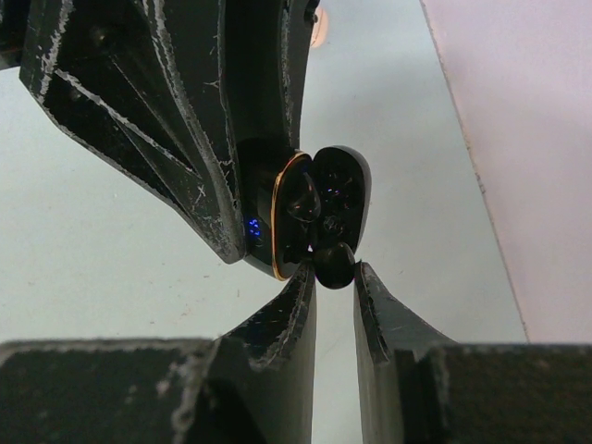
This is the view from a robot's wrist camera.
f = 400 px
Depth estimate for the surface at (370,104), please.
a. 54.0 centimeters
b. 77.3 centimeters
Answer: a.
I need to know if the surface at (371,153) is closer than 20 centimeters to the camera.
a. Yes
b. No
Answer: b.
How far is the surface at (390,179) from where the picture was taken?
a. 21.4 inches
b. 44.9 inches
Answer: a.
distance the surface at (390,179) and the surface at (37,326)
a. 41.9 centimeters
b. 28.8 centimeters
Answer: a.
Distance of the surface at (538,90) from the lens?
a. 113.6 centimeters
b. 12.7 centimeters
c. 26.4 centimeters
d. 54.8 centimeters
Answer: d.
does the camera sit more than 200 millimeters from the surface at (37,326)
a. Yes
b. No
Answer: a.
